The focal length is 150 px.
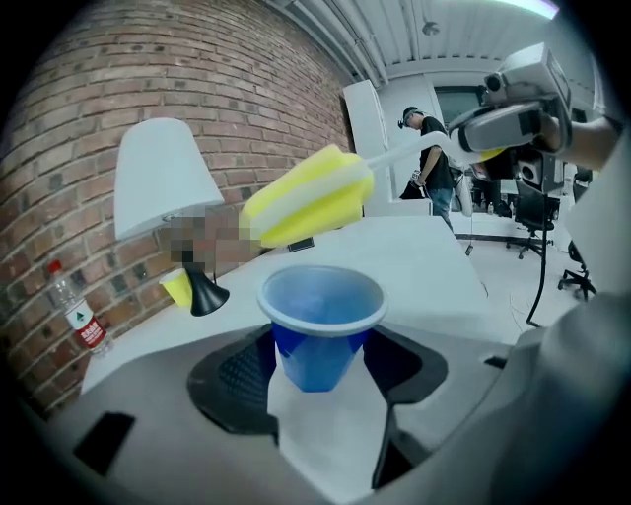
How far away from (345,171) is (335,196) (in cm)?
1.5

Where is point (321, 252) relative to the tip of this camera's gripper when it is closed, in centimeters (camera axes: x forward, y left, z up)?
(33.8, -0.7, 4.4)

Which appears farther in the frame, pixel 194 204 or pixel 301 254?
pixel 301 254

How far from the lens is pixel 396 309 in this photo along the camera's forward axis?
0.629 feet

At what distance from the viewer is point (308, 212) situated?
83 mm

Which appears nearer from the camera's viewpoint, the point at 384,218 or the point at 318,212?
the point at 318,212

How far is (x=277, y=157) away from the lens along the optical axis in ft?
1.895

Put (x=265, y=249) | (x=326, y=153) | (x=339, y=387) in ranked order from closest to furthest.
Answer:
(x=326, y=153)
(x=339, y=387)
(x=265, y=249)

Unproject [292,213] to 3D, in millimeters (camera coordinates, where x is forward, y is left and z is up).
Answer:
(81, 14, 20)

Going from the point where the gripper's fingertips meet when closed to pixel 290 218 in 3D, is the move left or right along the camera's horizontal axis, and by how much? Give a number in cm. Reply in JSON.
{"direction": "left", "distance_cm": 2.3}

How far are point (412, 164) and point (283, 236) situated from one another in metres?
2.616

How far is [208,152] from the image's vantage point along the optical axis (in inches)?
13.70

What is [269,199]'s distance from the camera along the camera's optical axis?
79 millimetres

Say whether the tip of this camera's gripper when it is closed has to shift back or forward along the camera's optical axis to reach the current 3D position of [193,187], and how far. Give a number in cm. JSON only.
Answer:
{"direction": "forward", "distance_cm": 6.5}

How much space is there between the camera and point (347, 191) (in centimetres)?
8.0

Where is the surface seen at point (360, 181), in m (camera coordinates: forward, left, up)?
(0.078, -0.024, 0.038)

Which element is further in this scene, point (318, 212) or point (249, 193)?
point (249, 193)

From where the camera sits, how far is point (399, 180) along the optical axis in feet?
6.638

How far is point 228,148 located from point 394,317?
2.060 ft

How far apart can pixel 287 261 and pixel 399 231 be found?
406 millimetres

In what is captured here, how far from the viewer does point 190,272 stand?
24.3 cm

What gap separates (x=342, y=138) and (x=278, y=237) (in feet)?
4.608

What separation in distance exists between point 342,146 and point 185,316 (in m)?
1.415

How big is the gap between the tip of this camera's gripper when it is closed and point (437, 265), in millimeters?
287

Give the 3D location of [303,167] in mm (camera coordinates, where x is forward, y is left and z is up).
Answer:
(78, 8, 47)

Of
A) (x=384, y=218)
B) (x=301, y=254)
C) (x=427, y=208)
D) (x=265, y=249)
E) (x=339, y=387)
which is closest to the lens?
(x=339, y=387)

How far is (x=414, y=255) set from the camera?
320 mm
